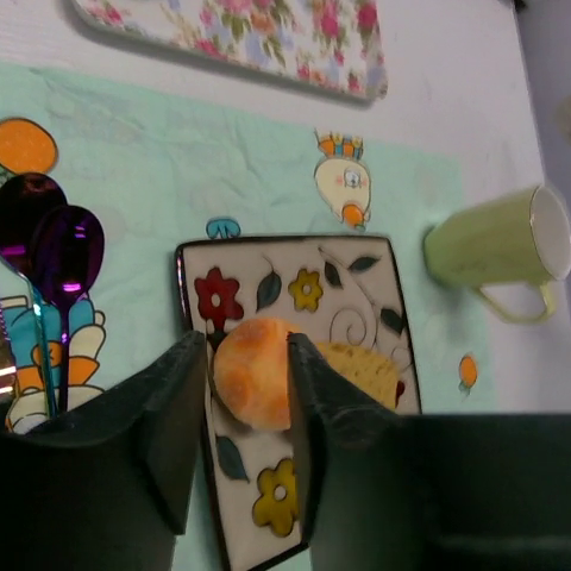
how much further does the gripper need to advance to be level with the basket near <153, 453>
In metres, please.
basket not visible
Point to any bread.
<365, 368>
